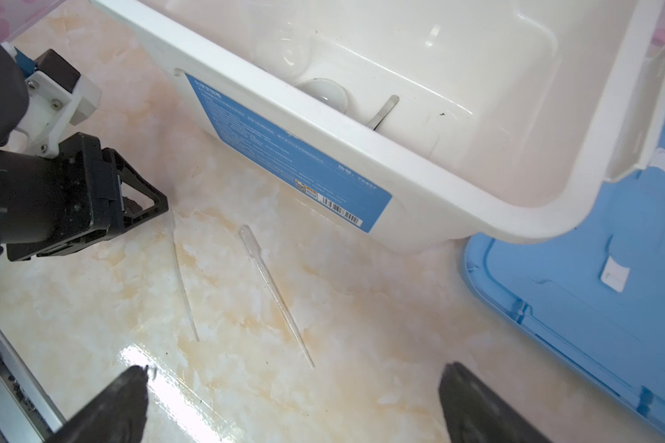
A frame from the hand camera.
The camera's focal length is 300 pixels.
Operator: Compared with the jaws, is the blue lid on the left or the right? Use a full sentence.
Robot: To reach the blue lid, the hand has to go right.
Operator: vertical offset of the white handle from the tool axis in the gripper's frame in cm? No need to be exact. Use a full sentence.
Robot: In end-effector coordinates, the vertical delta from the gripper's pointing axis to the white handle is 5 centimetres up.
Operator: left/right distance from the fingertips to the white handle
In cm, please. No need to be exact. Use a full sentence.
Robot: The horizontal offset in the image from the tool tip to the white handle is 19 centimetres right.
Operator: How much does the wrist need to advance for the fingertips to be even with the blue lid in cm? No need to be exact. Use a full sentence.
Robot: Along the tool axis, the blue lid sits beyond the tool tip by 15 centimetres.
Operator: How far should I advance the hand so its fingertips are level with the white handle in cm? No need to be exact. Use a full sentence.
Robot: Moving straight along its axis, the tool tip reaches the level of the white handle after 9 centimetres.
